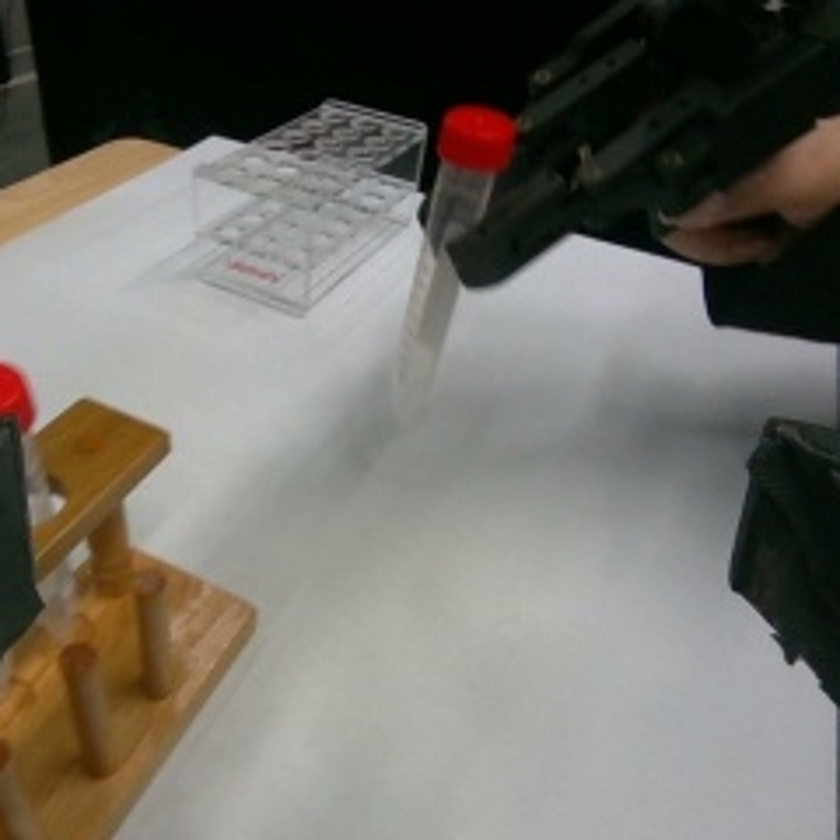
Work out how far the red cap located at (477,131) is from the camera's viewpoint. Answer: 21.6 cm or so.
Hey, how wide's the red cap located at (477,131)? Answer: Looks like 2.1 cm.
